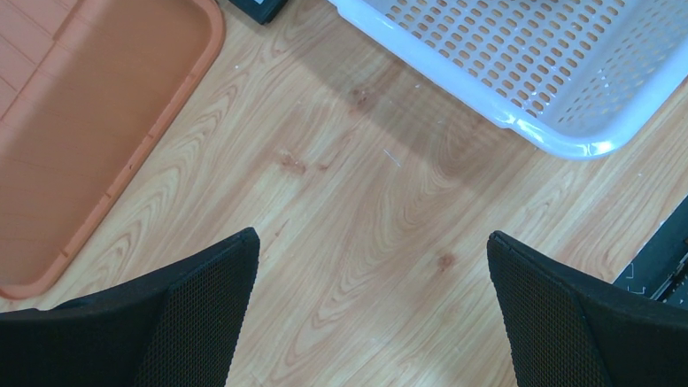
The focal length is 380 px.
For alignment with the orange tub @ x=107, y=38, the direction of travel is left.
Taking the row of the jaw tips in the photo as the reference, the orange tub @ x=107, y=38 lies above it.
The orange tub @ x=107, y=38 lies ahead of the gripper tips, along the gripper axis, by 21 cm.
